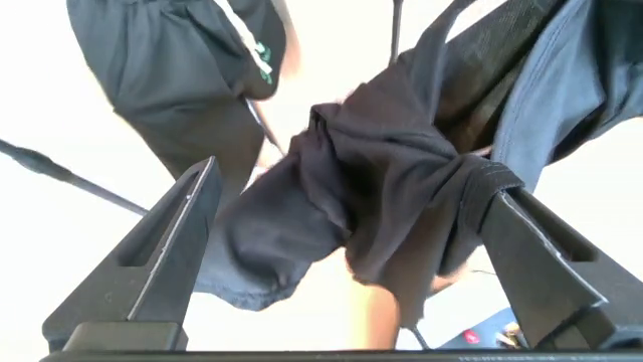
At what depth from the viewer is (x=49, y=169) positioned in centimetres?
55.9

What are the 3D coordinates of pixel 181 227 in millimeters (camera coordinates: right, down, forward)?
(-31, 10, 73)

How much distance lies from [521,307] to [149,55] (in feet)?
1.26

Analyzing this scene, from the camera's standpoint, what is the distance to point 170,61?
36.5 cm

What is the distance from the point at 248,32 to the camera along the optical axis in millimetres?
496

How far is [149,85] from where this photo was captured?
344 mm

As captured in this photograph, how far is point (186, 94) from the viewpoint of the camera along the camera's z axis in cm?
38.4

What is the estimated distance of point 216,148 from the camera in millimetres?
500

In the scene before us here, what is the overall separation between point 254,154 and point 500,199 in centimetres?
63.3

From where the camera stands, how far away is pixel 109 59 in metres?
0.30

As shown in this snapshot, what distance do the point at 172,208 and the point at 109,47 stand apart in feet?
1.01

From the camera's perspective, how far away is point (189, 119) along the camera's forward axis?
1.352 ft

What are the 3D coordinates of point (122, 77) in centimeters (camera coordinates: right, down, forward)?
(-19.4, -10.3, 32.0)

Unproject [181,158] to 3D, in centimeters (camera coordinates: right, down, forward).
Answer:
(-17.9, -3.1, 42.6)

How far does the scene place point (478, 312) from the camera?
0.88m

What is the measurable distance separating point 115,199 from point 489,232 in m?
0.82
